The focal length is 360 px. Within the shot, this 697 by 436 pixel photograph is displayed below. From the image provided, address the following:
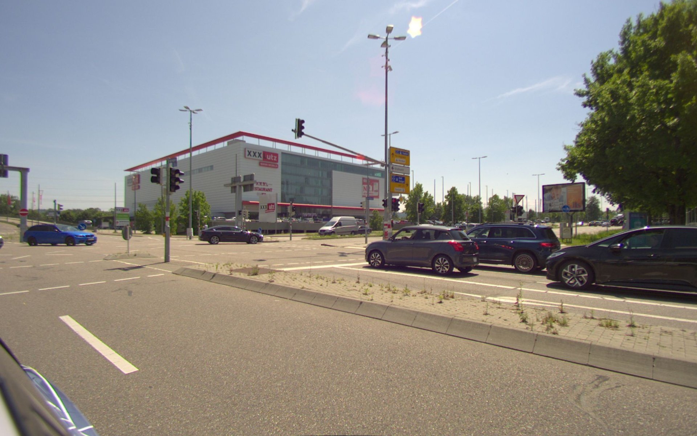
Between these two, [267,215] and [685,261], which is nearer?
[685,261]

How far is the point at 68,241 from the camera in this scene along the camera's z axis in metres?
23.7

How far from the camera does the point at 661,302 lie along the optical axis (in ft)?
23.1

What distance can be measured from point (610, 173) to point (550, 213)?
1353 cm

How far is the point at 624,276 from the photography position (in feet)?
26.4

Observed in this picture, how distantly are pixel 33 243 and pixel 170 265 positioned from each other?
63.2ft

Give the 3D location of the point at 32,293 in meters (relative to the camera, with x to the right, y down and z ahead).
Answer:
(-6.24, 1.49, 7.27)

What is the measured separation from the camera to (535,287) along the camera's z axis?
862 cm

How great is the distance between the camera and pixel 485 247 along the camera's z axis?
42.4ft

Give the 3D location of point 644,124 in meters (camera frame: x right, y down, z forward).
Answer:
(16.70, -4.98, 20.08)

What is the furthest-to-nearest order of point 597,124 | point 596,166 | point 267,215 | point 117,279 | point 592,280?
point 267,215 → point 596,166 → point 597,124 → point 117,279 → point 592,280

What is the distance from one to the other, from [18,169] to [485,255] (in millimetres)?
35037

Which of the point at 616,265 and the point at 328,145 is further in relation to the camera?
the point at 328,145

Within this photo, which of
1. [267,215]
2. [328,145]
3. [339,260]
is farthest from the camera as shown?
[267,215]

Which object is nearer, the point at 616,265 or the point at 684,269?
the point at 684,269

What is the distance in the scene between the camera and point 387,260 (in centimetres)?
1198

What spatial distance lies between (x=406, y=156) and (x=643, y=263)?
16.7 meters

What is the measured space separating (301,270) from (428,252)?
3910 millimetres

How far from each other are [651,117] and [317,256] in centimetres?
1938

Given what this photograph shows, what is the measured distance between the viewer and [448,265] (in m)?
10.5

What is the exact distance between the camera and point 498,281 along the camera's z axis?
9609 mm

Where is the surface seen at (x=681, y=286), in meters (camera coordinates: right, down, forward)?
(6.88, 1.39, 7.36)

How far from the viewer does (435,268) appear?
35.5 feet
